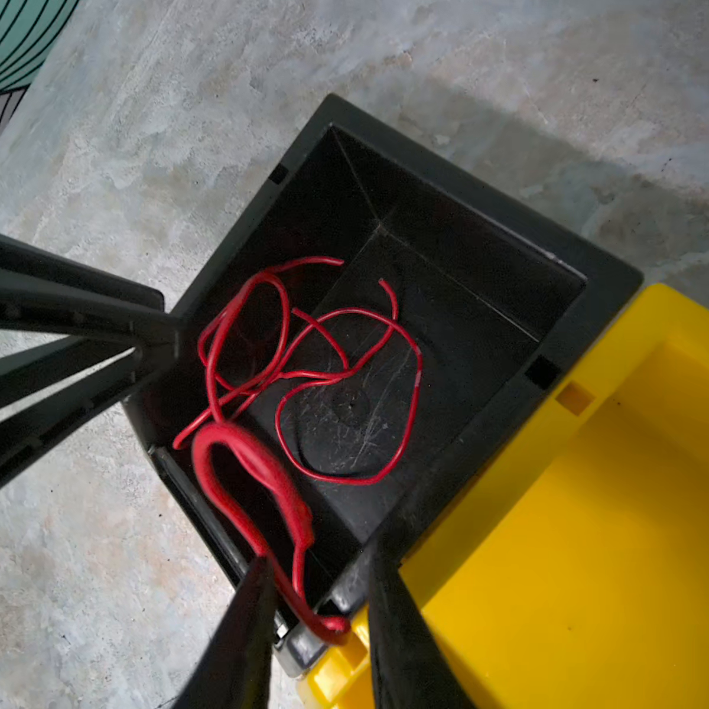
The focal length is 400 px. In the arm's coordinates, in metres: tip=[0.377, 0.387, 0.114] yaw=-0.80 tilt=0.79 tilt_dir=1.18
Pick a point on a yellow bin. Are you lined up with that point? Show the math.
Yellow bin: pixel (643, 565)
Spot straight below the gripper: (349, 551)
Error right in the image ≈ 0.093 m
Error up in the image ≈ -0.012 m
Image right, in the arm's axes = (cos(yaw), sin(yaw)) = (cos(-0.80), sin(-0.80)) = (0.697, -0.717)
Image up, in the arm's axes = (-sin(yaw), cos(yaw)) = (0.717, 0.697)
Move = error right · image right + error up · image up = 0.093 · (0.697, -0.717) + (-0.012) · (0.717, 0.697) = (0.056, -0.075) m
New position = tip + move = (0.377, 0.387) + (0.056, -0.075) = (0.433, 0.312) m
Length of the move = √(0.056² + (-0.075)²) = 0.094 m
Lined up (within 0.02 m)? 0.094 ≥ 0.02, so no
